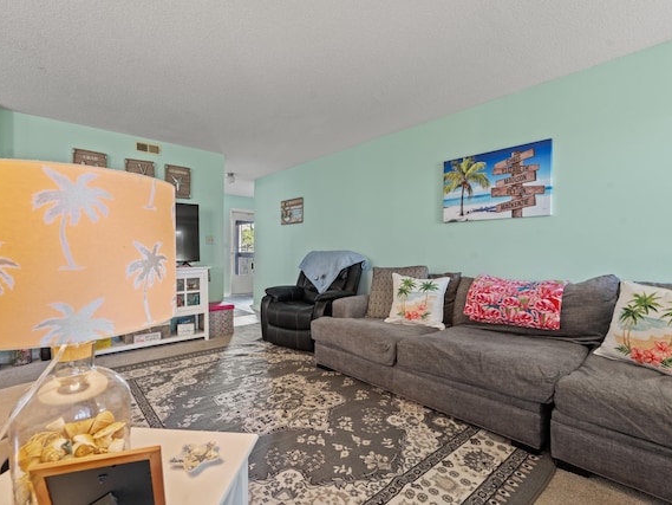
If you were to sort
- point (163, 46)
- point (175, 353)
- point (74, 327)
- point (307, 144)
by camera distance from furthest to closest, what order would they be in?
point (307, 144) > point (175, 353) > point (163, 46) > point (74, 327)

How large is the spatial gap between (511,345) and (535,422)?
412mm

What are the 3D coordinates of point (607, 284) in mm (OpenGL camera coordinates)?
(1675, -198, -2074)

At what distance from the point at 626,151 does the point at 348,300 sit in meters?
2.24

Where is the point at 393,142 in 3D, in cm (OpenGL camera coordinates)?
(62, 119, -354)

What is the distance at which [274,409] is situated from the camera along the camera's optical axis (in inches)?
80.3

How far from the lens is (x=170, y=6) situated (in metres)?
1.71

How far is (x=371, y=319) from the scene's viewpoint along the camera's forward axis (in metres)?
2.78

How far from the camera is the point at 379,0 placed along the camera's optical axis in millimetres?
1703

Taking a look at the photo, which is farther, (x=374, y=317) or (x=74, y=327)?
(x=374, y=317)

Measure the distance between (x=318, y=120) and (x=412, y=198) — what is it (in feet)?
4.05

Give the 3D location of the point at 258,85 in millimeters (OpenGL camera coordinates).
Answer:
(-620, 1312, -2528)

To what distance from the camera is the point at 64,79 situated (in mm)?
2392

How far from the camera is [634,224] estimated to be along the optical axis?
7.19ft

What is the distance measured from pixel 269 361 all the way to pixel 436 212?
2110 mm

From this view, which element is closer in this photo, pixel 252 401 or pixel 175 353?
pixel 252 401

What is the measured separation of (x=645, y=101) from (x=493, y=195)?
104cm

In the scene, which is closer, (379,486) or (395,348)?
(379,486)

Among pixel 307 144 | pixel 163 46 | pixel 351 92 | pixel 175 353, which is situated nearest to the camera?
pixel 163 46

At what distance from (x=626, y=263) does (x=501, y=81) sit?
1548mm

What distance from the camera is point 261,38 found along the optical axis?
77.9 inches

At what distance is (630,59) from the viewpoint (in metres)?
2.20

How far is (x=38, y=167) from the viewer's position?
43 cm
